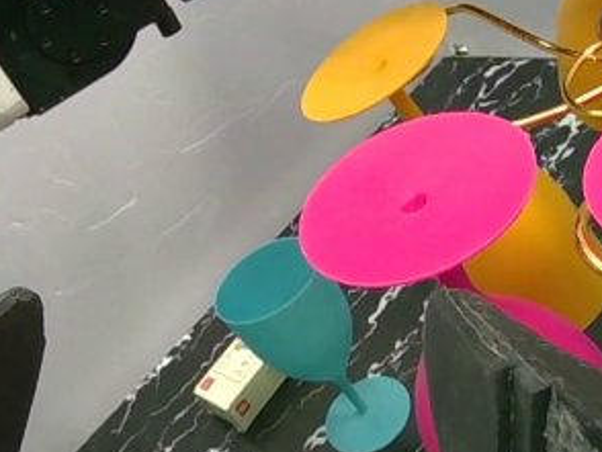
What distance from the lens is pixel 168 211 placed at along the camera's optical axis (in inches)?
33.94

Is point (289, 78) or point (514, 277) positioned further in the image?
point (289, 78)

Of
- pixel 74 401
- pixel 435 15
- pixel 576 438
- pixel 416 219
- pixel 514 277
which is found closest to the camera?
pixel 576 438

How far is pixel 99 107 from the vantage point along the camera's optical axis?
79.3 centimetres

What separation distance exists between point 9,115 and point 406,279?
0.208 m

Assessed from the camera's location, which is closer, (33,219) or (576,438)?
(576,438)

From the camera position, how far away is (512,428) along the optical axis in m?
0.101

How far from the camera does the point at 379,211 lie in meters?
0.251

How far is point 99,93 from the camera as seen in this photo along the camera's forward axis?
2.592 ft

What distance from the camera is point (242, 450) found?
0.694 metres

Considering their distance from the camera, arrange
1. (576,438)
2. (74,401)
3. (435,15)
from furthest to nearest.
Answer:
(74,401) > (435,15) > (576,438)

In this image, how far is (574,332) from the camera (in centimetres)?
29.7

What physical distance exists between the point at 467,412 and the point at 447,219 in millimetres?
118

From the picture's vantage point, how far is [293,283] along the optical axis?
0.597 metres

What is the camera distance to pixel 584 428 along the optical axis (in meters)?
0.082

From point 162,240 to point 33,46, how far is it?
1.769 ft

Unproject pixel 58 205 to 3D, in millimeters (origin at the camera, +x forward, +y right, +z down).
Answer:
(788, -240, -20)

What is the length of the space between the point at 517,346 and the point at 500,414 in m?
0.010

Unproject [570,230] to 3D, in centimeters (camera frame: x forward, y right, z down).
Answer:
(39.5, 13.0, 0.2)

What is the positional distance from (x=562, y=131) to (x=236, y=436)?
1.400ft

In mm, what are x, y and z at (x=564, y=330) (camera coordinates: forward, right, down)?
(295, 95, 38)

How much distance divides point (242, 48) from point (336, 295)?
0.406 meters

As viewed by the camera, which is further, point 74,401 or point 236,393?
point 74,401
